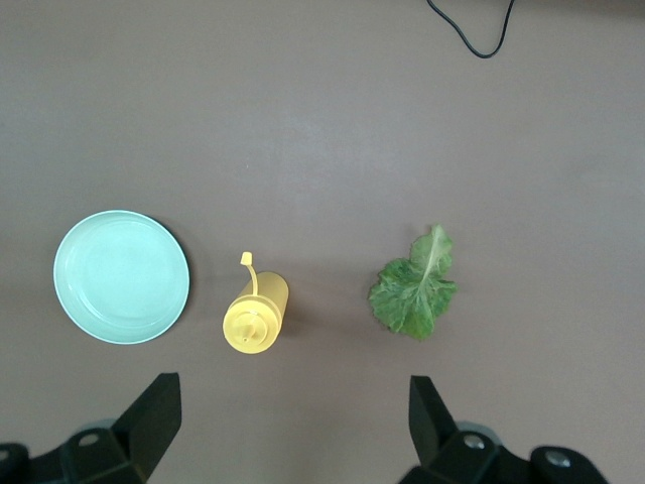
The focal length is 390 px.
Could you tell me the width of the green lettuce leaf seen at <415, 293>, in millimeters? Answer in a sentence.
Edge to edge, the green lettuce leaf seen at <415, 293> spans 108 mm.
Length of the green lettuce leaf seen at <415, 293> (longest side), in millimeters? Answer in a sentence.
The object referred to as the green lettuce leaf seen at <415, 293> is roughly 161 mm long.
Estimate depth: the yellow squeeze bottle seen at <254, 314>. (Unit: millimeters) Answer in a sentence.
In this image, the depth of the yellow squeeze bottle seen at <254, 314> is roughly 416 mm.
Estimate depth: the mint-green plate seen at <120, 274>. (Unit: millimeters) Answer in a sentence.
The depth of the mint-green plate seen at <120, 274> is 580 mm.
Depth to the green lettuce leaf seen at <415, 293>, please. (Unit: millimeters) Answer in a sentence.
Relative to the camera, the green lettuce leaf seen at <415, 293> sits at a depth of 572 mm.
